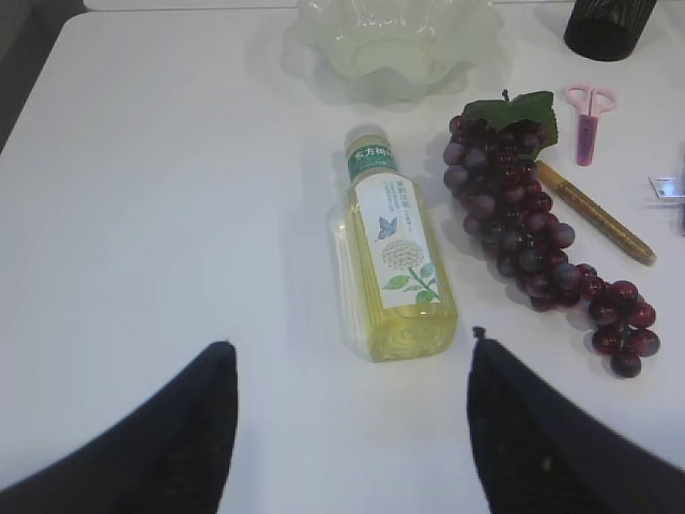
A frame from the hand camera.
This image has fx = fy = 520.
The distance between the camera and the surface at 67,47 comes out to 0.61 m.
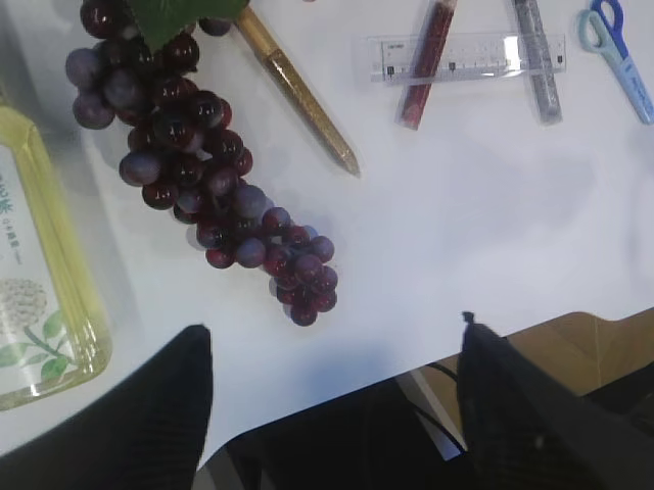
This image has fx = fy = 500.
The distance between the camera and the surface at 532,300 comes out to 0.44 m.
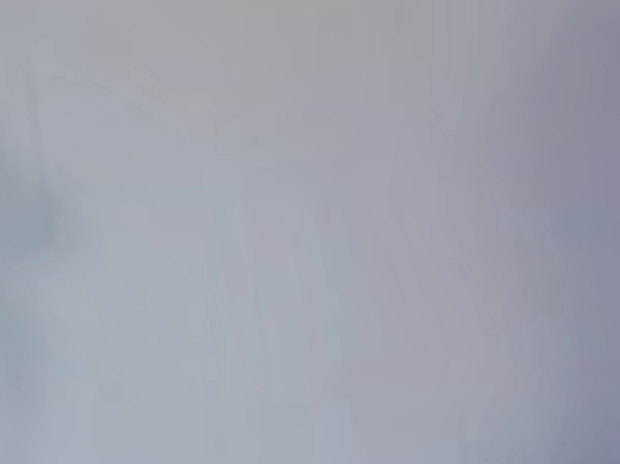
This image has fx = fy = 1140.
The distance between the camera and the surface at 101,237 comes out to 0.34 m.
